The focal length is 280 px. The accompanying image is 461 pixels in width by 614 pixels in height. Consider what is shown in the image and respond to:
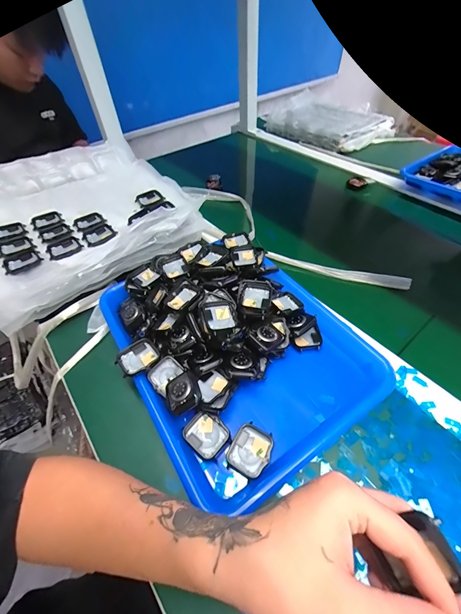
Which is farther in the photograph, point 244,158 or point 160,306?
point 244,158

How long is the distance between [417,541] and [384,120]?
958 millimetres

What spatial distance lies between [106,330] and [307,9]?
5.392 feet

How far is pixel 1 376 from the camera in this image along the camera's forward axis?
909mm

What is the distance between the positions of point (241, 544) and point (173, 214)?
0.408 metres

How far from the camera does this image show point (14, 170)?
0.540 m

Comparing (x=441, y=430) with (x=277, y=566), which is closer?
(x=277, y=566)

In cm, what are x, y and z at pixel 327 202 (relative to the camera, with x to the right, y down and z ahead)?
(82.3, -89.5, 236.0)

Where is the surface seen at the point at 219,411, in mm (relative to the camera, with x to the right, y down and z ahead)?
(-12, 110, 290)

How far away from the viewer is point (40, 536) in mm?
219

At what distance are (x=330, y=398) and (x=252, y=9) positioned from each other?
0.883m

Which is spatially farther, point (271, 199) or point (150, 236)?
point (271, 199)

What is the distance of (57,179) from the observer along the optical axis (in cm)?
55.4

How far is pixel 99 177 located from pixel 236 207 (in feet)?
0.958

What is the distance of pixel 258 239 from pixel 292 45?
883 mm

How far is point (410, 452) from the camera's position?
27.9cm

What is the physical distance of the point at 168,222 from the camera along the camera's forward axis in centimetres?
43.8

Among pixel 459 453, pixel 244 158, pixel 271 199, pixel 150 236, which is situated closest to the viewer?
pixel 459 453

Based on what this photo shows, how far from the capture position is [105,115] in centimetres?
60.1

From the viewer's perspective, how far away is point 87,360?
374 mm

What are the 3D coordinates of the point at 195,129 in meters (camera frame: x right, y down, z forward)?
(-0.171, -0.863, 1.344)

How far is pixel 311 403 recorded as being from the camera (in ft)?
1.029

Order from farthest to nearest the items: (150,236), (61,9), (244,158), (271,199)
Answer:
(271,199), (244,158), (61,9), (150,236)
